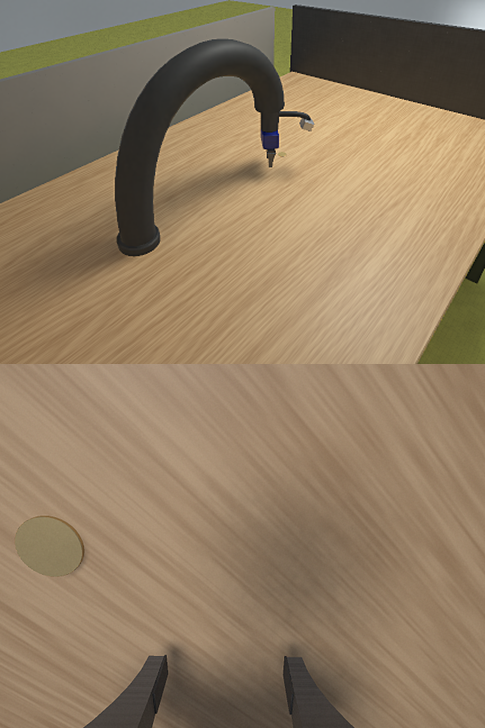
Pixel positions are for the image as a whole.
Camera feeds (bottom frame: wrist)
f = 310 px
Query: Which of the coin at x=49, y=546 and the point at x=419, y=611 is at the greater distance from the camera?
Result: The point at x=419, y=611
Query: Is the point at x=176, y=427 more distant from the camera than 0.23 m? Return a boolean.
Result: False
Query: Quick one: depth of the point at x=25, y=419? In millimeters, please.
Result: Roughly 103 mm
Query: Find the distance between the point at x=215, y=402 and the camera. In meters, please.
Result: Roughly 0.104 m
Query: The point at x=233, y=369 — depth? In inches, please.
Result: Roughly 4.0 in
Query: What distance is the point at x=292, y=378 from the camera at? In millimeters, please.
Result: Roughly 102 mm
